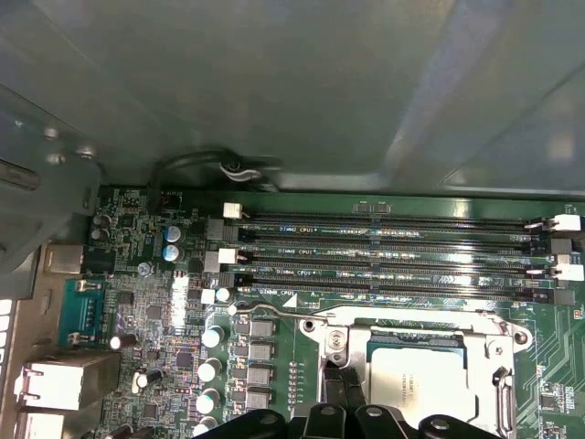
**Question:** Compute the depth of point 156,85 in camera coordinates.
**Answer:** Depth: 3.7 in.

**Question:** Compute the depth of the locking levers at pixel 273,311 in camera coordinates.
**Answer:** Depth: 6.7 in.

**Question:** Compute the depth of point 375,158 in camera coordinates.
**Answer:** Depth: 5.5 in.

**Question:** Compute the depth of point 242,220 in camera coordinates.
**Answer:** Depth: 6.8 in.

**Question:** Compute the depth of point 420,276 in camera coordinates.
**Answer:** Depth: 6.5 in.

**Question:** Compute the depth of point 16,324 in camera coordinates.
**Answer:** Depth: 5.6 in.

